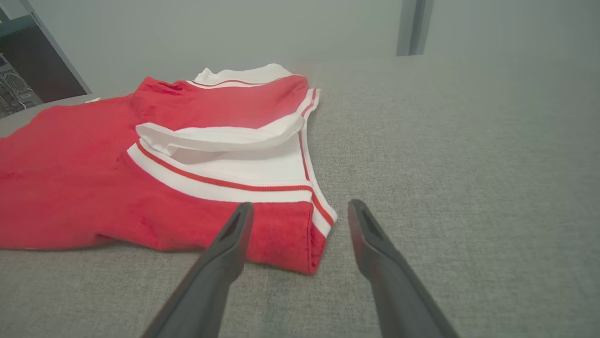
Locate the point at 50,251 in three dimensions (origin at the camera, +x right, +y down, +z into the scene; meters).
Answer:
(-0.176, 0.058, 0.157)

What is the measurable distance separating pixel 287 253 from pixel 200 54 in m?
0.669

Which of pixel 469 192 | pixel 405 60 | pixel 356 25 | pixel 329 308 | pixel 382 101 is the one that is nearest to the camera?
pixel 329 308

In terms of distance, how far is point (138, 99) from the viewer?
10.44 inches

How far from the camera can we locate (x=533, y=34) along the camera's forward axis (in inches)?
20.16

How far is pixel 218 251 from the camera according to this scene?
0.250 feet

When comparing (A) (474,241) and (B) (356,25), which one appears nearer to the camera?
(A) (474,241)

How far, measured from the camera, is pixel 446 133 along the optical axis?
19.1 centimetres

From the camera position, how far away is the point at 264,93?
25.4 centimetres

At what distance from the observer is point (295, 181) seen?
14.9 cm

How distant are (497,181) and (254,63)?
0.622 meters

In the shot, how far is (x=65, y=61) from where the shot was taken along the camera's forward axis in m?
0.637

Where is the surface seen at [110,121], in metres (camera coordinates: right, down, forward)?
(-0.215, -0.054, 0.261)

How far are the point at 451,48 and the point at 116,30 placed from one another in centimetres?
84.0

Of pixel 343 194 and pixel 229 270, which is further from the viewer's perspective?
pixel 343 194

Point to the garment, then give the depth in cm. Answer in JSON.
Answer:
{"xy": [63, 187], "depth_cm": 18.0}

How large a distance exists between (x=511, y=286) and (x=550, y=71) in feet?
0.869

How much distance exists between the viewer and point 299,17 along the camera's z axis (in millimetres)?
560
